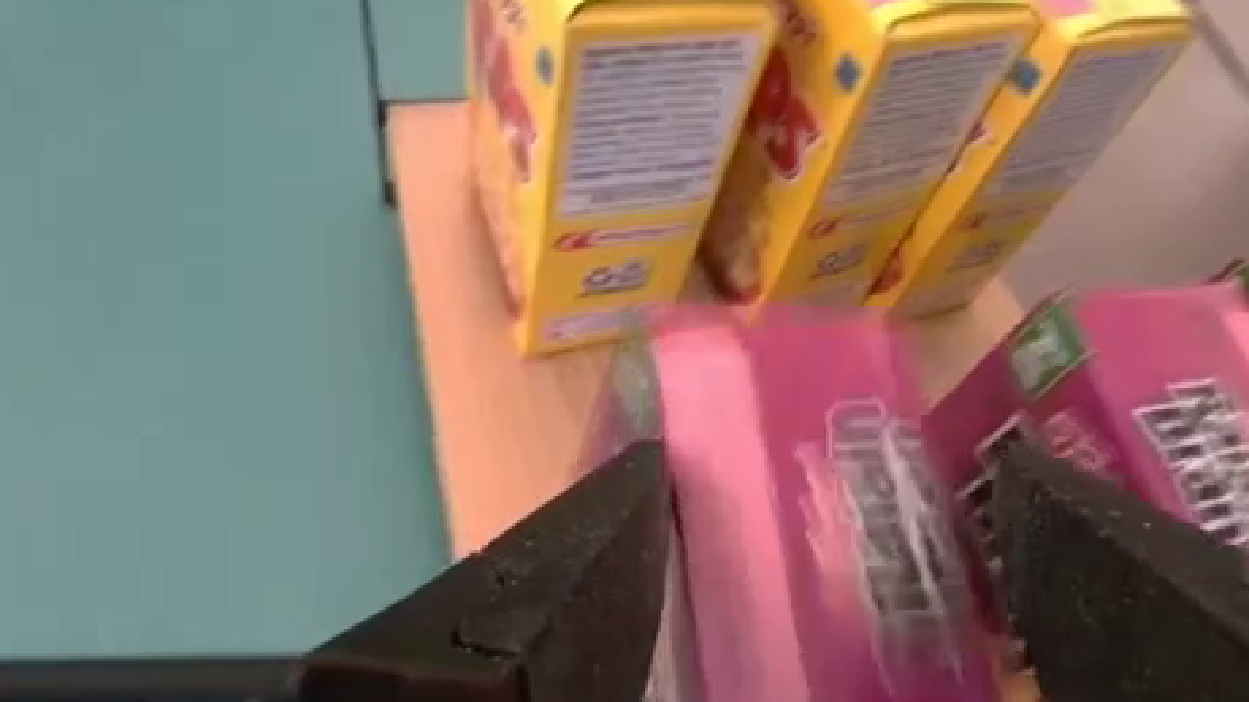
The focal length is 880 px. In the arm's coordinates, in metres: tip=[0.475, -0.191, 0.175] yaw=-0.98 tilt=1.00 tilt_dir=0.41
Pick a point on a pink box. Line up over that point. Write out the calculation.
Pink box: at (814, 538)
Where the gripper would land: (831, 485)
Error right in the picture ≈ -0.003 m
Error up in the picture ≈ -0.008 m
Picture right, in the arm's axes = (cos(yaw), sin(yaw)) = (cos(-0.98), sin(-0.98)) = (0.557, -0.830)
Picture up, in the arm's axes = (-sin(yaw), cos(yaw)) = (0.830, 0.557)
Move = error right × picture right + error up × picture up = -0.003 × (0.557, -0.830) + (-0.008) × (0.830, 0.557) = (-0.008, -0.002) m
New position = tip + move = (0.475, -0.191) + (-0.008, -0.002) = (0.467, -0.193) m
Length of the move = √((-0.008)² + (-0.002)²) = 0.008 m
Lined up before the move (within 0.02 m)? 0.008 < 0.02, so yes
